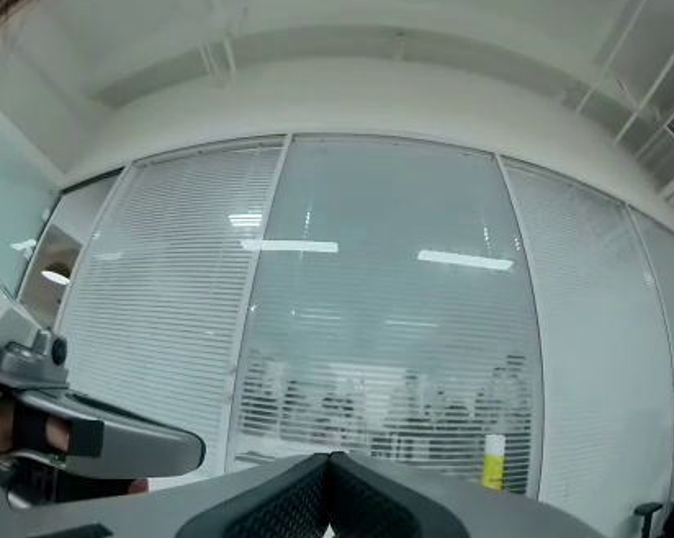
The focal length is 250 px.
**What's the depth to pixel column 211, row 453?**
23.2 inches

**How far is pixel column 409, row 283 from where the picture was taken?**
33.6 inches

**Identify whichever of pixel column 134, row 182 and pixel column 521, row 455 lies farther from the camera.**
pixel column 134, row 182

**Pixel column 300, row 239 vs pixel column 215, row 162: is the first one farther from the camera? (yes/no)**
no

